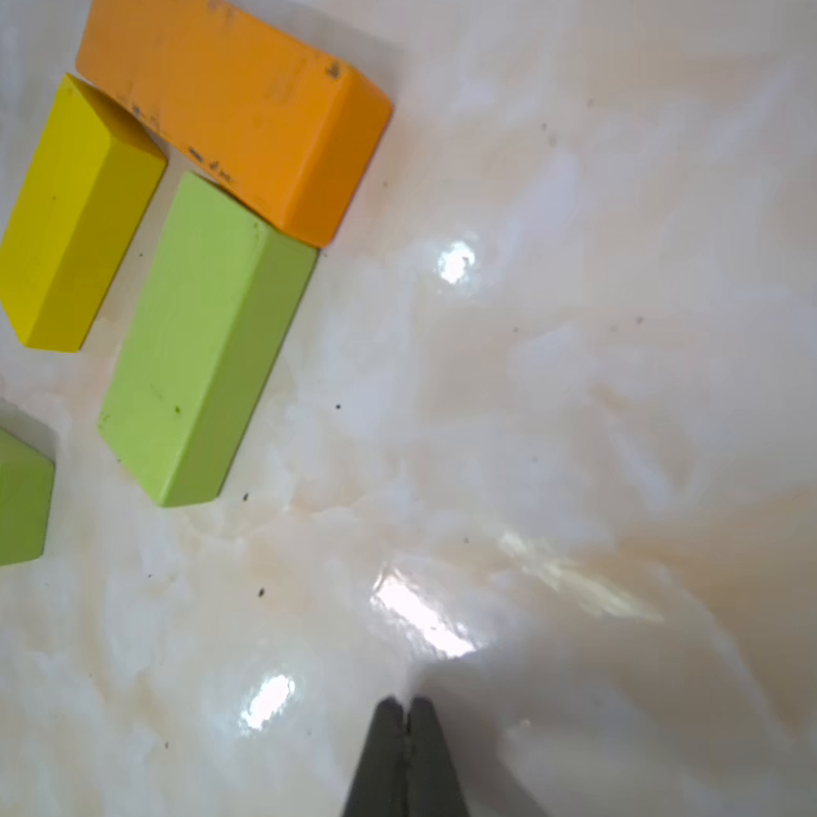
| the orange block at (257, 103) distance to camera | 10 cm |
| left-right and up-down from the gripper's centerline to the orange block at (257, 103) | 3 cm left, then 10 cm up |
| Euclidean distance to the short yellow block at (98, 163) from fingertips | 14 cm |
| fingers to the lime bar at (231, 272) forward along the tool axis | 4 cm |
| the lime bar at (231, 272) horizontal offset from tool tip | 4 cm left |
